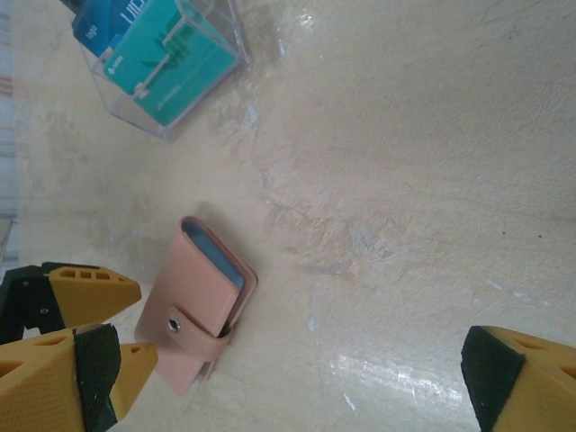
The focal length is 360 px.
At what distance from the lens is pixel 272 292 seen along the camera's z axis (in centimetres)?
21.9

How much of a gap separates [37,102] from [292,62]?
460 mm

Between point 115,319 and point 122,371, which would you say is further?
point 115,319

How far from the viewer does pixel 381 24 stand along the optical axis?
0.17 meters

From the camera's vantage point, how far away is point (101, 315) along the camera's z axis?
271 millimetres

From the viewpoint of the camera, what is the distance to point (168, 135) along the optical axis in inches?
11.19

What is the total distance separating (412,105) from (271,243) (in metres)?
0.11

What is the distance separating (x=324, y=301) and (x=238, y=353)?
0.08 metres

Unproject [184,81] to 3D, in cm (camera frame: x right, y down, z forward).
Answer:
(-6.7, -8.8, 23.6)

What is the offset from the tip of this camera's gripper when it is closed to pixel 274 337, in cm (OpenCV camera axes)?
(-0.8, 4.3, 12.6)

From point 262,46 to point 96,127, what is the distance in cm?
24.1

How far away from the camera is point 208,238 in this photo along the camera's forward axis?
238 mm

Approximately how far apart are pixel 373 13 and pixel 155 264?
9.80 inches

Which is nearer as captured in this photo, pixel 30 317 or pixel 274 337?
pixel 274 337

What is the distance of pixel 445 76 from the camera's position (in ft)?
0.49

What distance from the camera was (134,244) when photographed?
32.7 cm

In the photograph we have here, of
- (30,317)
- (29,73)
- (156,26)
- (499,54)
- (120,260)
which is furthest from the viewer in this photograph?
(29,73)

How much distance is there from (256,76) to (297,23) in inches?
1.54

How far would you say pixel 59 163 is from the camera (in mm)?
443

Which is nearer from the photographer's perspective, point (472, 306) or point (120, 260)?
point (472, 306)

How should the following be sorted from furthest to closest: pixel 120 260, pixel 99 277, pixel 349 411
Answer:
1. pixel 120 260
2. pixel 99 277
3. pixel 349 411

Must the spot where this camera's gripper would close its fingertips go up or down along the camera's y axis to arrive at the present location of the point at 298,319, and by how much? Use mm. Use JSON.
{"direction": "down", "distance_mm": 28}

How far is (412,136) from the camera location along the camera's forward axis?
0.16m

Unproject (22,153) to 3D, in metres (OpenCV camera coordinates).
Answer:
(-0.406, -0.093, 0.543)

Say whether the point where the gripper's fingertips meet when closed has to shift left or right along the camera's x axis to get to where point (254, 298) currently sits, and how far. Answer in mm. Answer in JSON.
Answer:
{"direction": "left", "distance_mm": 21}

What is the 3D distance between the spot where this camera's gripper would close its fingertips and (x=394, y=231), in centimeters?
9.3

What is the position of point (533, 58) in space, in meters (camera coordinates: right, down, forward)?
(0.092, -0.058, 0.131)
